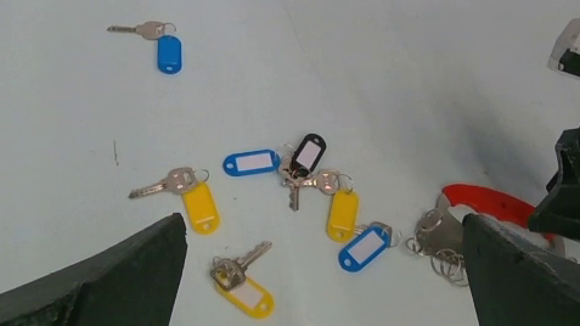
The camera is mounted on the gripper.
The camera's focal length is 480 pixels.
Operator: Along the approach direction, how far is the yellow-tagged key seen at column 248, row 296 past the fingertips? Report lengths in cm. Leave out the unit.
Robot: 7.0
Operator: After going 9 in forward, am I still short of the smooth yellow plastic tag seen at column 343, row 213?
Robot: nope
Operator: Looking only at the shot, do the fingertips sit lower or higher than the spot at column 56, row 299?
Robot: higher
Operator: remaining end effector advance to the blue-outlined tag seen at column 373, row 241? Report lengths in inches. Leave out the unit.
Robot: 4.9
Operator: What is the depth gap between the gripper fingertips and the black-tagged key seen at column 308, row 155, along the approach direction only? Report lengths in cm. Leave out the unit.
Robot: 19.7
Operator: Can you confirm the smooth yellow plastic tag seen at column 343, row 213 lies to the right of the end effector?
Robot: yep
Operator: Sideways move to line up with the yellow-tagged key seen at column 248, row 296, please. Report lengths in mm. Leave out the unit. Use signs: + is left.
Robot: +56
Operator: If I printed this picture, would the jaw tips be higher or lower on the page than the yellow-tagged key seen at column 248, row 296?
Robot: higher
